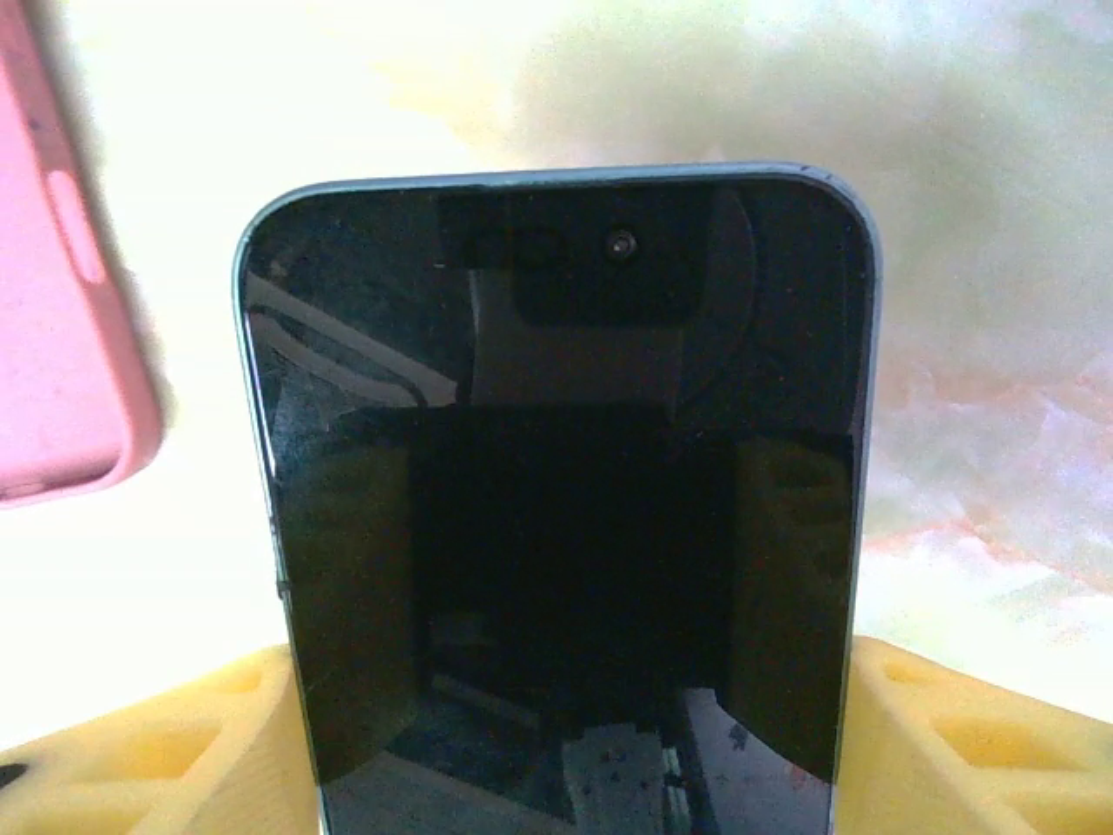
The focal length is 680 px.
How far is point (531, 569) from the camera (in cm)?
8.1
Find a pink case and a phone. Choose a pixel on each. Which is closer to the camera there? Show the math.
Pink case: pixel (79, 413), depth ≈ 14.7 cm
Phone: pixel (562, 400), depth ≈ 7.6 cm
Compare the depths: 7.6 < 14.7
Answer: phone
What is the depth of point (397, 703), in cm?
8.5
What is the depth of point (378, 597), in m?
0.08
